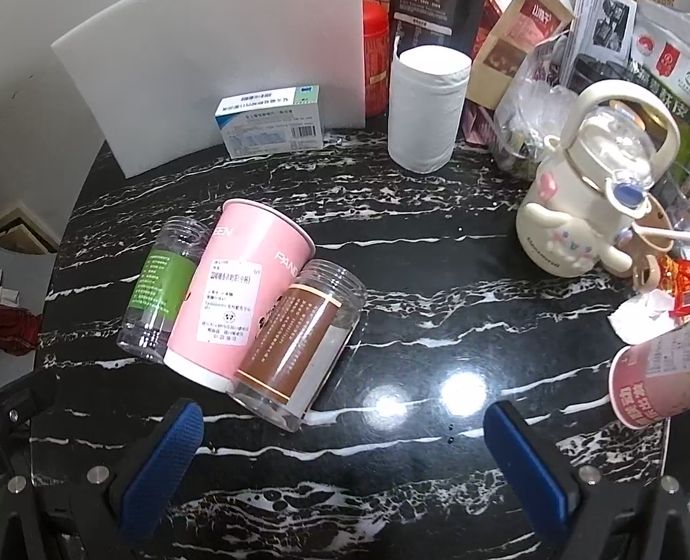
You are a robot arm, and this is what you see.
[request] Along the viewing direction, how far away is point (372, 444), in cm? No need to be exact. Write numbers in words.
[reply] Twenty-four centimetres
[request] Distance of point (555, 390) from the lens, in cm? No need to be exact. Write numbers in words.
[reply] Twenty-five centimetres
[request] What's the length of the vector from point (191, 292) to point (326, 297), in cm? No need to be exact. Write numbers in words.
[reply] Ten centimetres
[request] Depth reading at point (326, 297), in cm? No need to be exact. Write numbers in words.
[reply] Twenty-four centimetres
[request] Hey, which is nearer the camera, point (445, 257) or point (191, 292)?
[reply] Point (191, 292)
